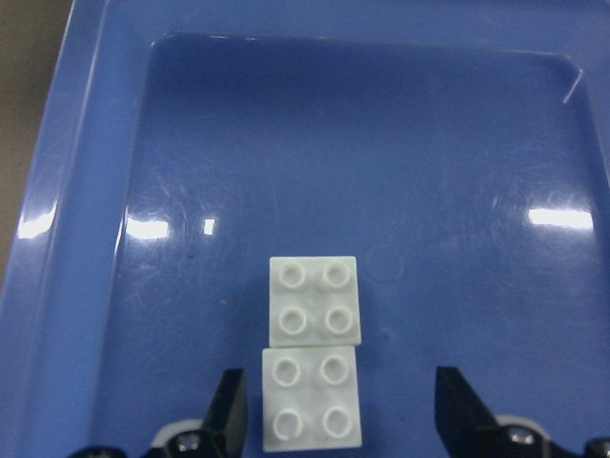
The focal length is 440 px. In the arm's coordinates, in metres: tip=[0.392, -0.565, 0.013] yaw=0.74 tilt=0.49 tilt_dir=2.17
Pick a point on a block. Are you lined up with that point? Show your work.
Block: at (310, 384)
Where the gripper would land: (340, 391)
Offset right in the picture: about -0.011 m
Offset up in the picture: about 0.002 m
Picture right, in the arm's axes = (cos(yaw), sin(yaw)) = (cos(0.74), sin(0.74)) = (0.738, 0.674)
Picture up, in the arm's axes = (-sin(yaw), cos(yaw)) = (-0.674, 0.738)
Move = offset right * picture right + offset up * picture up = -0.011 * (0.738, 0.674) + 0.002 * (-0.674, 0.738) = (-0.009, -0.006) m
Target = tip + move = (0.392, -0.565) + (-0.009, -0.006) = (0.383, -0.571) m
Distance to move = sqrt((-0.009)^2 + (-0.006)^2) = 0.011 m
Lined up (within 0.02 m)? 0.011 < 0.02, so yes
